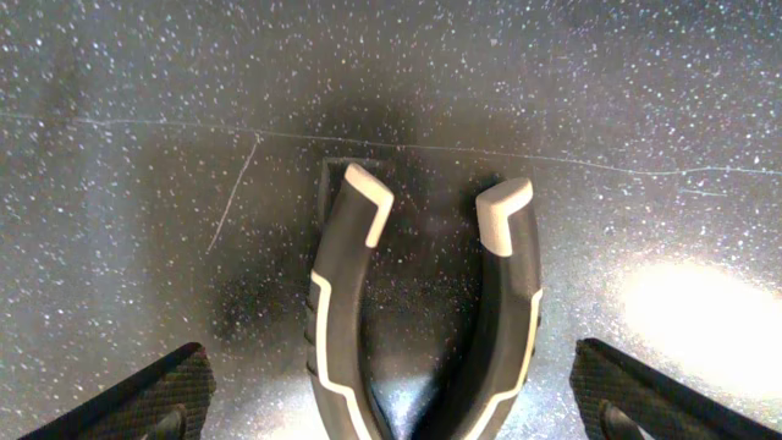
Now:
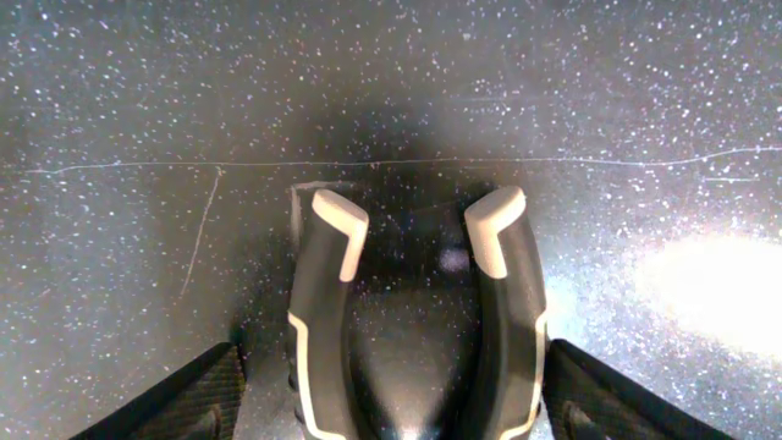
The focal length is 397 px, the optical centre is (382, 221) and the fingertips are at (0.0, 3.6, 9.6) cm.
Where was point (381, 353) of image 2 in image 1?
[386, 321]
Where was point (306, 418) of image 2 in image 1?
[319, 370]
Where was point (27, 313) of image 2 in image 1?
[57, 255]
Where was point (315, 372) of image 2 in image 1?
[333, 327]
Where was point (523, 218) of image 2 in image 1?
[530, 205]
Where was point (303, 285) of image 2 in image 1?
[330, 247]
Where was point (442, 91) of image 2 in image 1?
[467, 87]
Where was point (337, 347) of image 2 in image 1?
[355, 307]
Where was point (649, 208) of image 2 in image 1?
[633, 211]
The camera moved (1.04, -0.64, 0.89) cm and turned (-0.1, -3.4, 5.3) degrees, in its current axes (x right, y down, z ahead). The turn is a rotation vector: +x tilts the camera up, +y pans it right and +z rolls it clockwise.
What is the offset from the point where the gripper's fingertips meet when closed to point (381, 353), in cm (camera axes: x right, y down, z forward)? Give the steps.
Same point in image 1: (386, 321)
Lens distortion: small
Without the rotation = (386, 321) rotated by (0.1, 3.4, -5.3) degrees = (419, 319)
Disparity in x = 419 - 381 = 38 px
Pixels from centre = 419 - 382 = 37 px
Depth = (focal length · move right - pixels from centre · move ahead) / disparity = (397 · 1.04 - 37 · 0.89) / 38 = (412.88 - 32.93) / 38 = 379.95 / 38 = 10.0 cm
Right of the camera = (x - centre x) · depth / focal length = (381 - 382) · 10.0 / 397 = 0.0 cm
Down from the camera = (y - centre y) · depth / focal length = (353 - 221) · 10.0 / 397 = 3.3 cm
From the fingertips = (right, down, depth) - fingertips = (0.0, 3.3, 10.0) - (0.0, 3.6, 9.6) = (0.0, -0.3, 0.4) cm
Between the fingers? yes
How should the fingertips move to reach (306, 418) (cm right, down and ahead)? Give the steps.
Same point in image 1: (319, 370)
Lens distortion: small
Without the rotation = (319, 370) rotated by (0.1, 3.4, -5.3) degrees = (357, 372)
Disparity in x = 357 - 306 = 51 px
Pixels from centre = 357 - 382 = -25 px
Depth = (focal length · move right - pixels from centre · move ahead) / disparity = (397 · 1.04 - (-25) · 0.89) / 51 = (412.88 - (-22.25)) / 51 = 435.13 / 51 = 8.5 cm
Right of the camera = (x - centre x) · depth / focal length = (306 - 382) · 8.5 / 397 = -1.6 cm
Down from the camera = (y - centre y) · depth / focal length = (418 - 221) · 8.5 / 397 = 4.2 cm
From the fingertips = (right, down, depth) - fingertips = (-1.6, 4.2, 8.5) - (0.0, 3.6, 9.6) = (-1.6, 0.6, -1.1) cm
Between the fingers? yes
